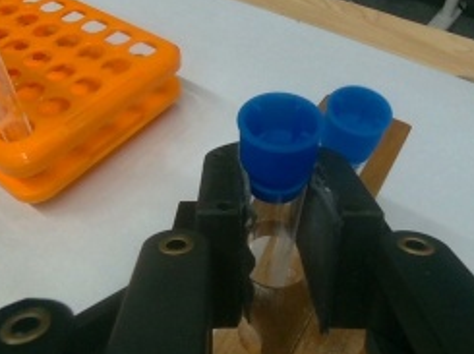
Of the blue cap at (358, 111) and the orange tube rack at (91, 66), the lower depth value goes to the blue cap.
